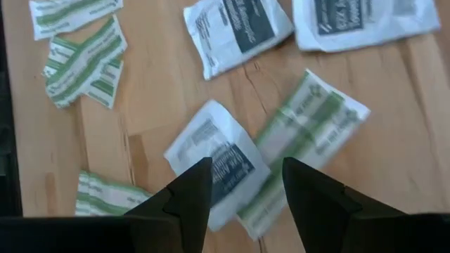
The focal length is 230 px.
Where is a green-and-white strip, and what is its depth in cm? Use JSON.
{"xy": [302, 143], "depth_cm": 11.1}
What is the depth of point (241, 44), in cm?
12.6
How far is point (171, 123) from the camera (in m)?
0.144
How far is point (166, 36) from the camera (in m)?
0.147
